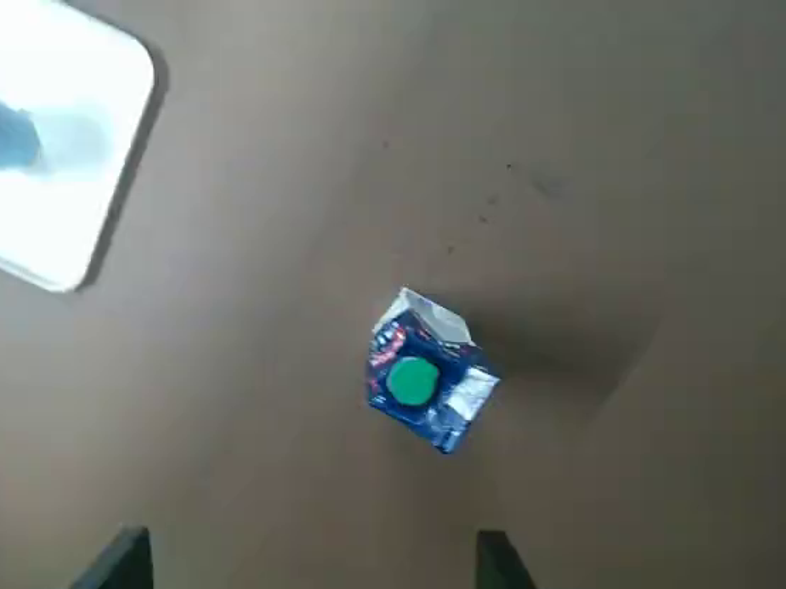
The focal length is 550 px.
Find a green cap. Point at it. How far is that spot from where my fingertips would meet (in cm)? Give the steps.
Where the fingertips would meet: pixel (318, 535), depth ≈ 15.6 cm
Green cap: pixel (413, 375), depth ≈ 38.7 cm
Ahead = object depth − fingertip depth = 38.7 − 15.6 = 23.1 cm
Right of the fingertips ≈ 5.5 cm
Down from the fingertips ≈ -3.2 cm
Straight-line distance = √(ahead² + right² + down²) = √(23.1² + 5.5² + (-3.2)²) = 24.0 cm
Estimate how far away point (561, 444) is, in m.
0.585
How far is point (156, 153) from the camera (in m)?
0.550
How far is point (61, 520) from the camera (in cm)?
64.2
